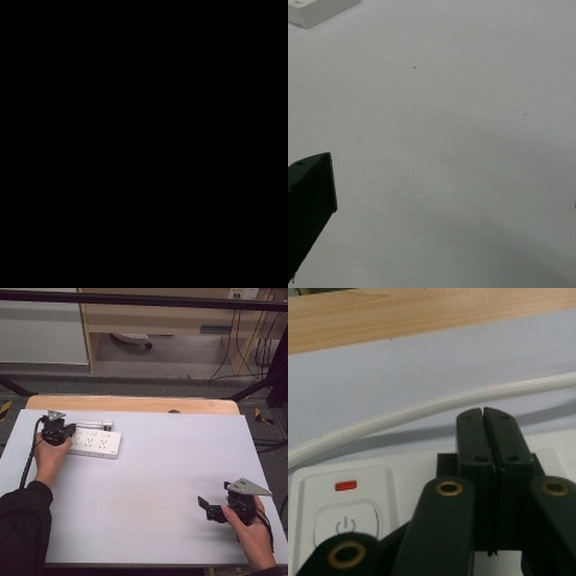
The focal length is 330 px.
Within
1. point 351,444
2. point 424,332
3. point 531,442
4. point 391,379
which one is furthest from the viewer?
point 424,332

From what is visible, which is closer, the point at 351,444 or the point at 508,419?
the point at 508,419

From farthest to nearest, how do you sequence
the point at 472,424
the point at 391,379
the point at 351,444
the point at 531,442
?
the point at 391,379
the point at 351,444
the point at 531,442
the point at 472,424

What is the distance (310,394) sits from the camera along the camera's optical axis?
0.166m

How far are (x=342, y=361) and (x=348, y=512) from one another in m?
0.105

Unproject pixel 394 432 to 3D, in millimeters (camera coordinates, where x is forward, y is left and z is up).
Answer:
(153, 17, 0)

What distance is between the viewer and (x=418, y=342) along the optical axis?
191 millimetres

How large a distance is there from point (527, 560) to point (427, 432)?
0.290 feet

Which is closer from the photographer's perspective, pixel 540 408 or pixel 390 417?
pixel 390 417

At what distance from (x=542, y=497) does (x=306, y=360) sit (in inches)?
6.14

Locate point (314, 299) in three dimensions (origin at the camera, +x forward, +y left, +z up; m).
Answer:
(0.254, 0.092, 0.104)

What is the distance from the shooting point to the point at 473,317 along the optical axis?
24.6 cm

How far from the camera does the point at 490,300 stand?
10.19 inches

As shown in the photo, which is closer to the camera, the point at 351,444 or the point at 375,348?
the point at 351,444

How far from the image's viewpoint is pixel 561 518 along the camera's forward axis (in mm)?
60

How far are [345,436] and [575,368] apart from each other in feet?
0.430

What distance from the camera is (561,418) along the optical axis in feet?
0.518

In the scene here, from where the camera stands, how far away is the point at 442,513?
0.062m

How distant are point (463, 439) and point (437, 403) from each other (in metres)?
0.053

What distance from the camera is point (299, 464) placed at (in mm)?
141

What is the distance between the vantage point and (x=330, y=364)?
17.9cm

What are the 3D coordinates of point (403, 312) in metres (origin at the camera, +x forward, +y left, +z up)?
(0.247, 0.022, 0.092)

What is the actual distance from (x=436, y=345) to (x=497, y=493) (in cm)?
13.2
